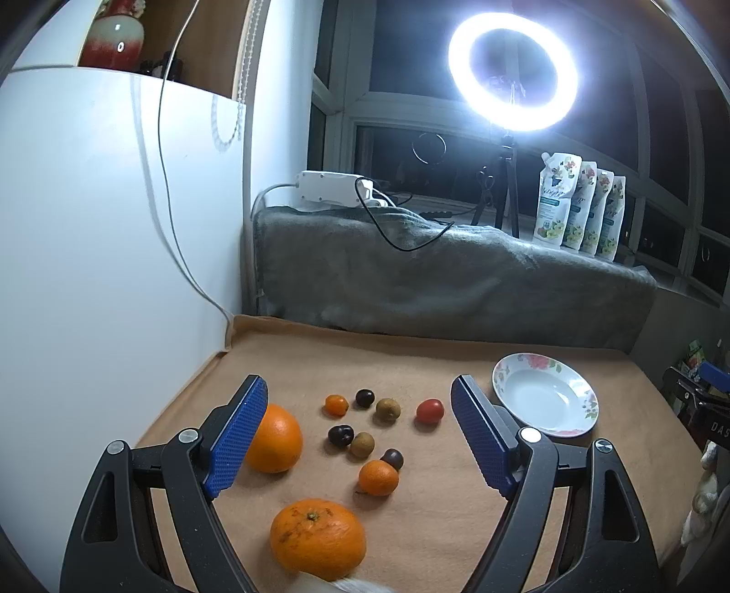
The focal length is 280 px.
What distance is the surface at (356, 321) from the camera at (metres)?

0.444 m

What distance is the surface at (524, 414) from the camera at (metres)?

0.306 m

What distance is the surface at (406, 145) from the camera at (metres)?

1.046 m

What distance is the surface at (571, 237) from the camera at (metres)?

0.520 m

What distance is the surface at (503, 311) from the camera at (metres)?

0.405 m

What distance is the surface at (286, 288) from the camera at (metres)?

0.453 m

